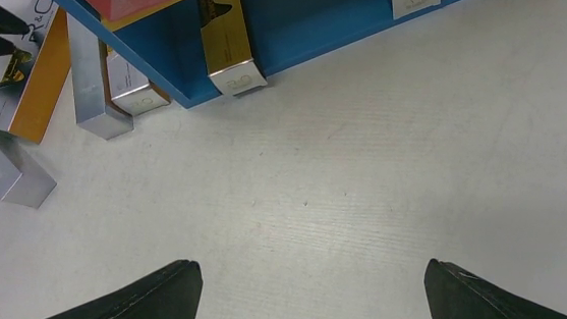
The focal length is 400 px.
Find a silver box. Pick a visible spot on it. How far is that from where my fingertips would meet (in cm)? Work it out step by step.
Where the fingertips would meet: at (305, 260), depth ≈ 14.9 cm
Silver box: at (97, 116), depth ≈ 41.1 cm
Ahead = object depth − fingertip depth = 41.1 − 14.9 = 26.2 cm
Right of the fingertips ≈ -22.1 cm
Down from the fingertips ≈ -11.5 cm
Total distance = √(ahead² + right² + down²) = √(26.2² + (-22.1)² + (-11.5)²) = 36.2 cm
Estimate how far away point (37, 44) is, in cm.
46.0
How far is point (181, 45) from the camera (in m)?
0.441
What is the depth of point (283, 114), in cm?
40.9
